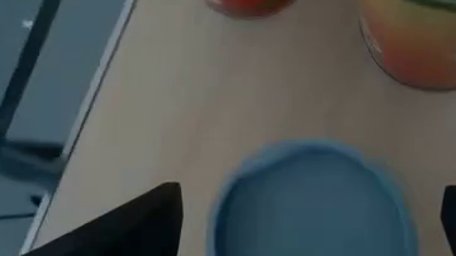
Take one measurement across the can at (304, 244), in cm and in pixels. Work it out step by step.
Physical span ≈ 6.4 cm
Opposite edges: (208, 244), (417, 244)
Apparent span = 417 − 208 = 209 px
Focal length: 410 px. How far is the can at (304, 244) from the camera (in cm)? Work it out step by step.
Distance from the camera = focal length × physical span / apparent span = 410 × 6.4 / 209 = 12.6 cm
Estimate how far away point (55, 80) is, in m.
1.306
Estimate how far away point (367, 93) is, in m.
0.181
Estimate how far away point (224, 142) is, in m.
0.196
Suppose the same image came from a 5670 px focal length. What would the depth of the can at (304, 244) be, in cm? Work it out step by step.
Distance from the camera = focal length × physical span / apparent span = 5670 × 6.4 / 209 = 173.6 cm
